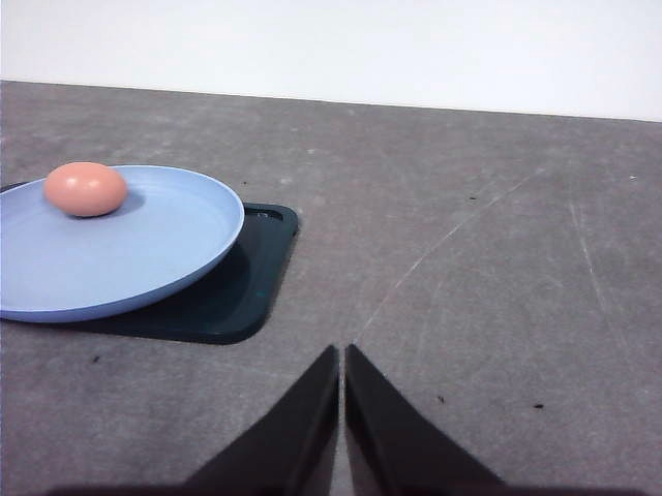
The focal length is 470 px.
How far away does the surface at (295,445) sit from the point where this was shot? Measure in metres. 0.075 m.
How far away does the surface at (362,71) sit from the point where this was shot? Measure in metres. 0.681 m.
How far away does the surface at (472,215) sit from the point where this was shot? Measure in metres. 0.432 m.
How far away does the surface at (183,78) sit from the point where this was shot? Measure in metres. 0.706 m.
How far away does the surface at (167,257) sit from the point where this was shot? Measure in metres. 0.338 m.
